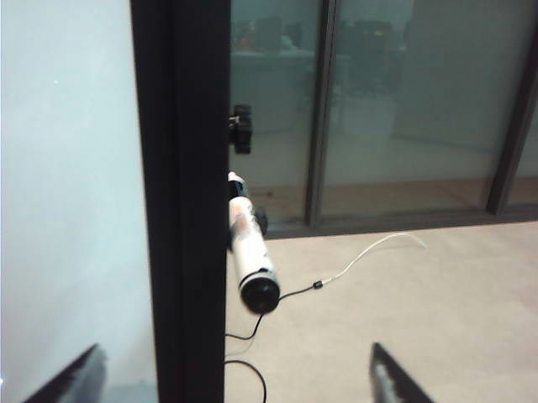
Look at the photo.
Check whether the end effector's approach axis comes within 5 cm of the white telescope at (250, 256).
yep

How far ahead of the fingertips is the white telescope at (250, 256), measured along the gripper's pointing direction, in centimetres? Tell me briefly.
About 5.9 cm along the axis.

